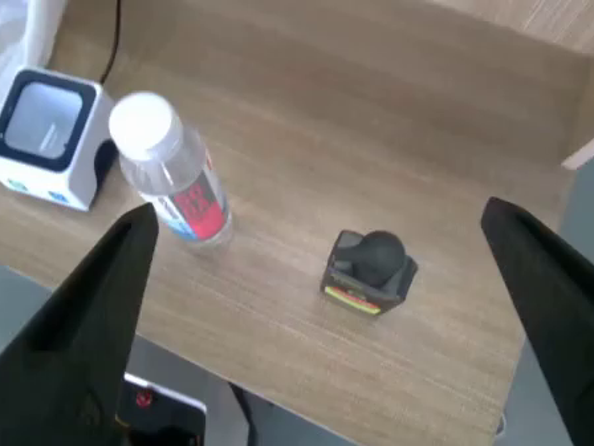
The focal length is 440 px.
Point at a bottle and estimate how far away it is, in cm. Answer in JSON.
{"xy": [166, 161], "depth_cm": 25.5}
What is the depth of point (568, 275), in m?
0.093
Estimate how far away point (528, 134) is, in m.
0.466
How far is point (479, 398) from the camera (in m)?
0.393
